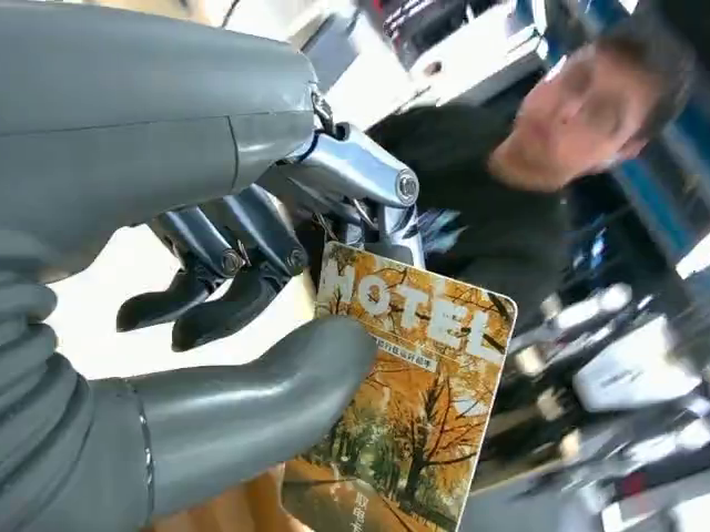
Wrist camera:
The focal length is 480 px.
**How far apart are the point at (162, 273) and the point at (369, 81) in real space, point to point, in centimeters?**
35.4

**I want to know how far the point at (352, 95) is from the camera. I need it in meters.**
0.624

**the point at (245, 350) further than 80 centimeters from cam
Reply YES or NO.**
NO

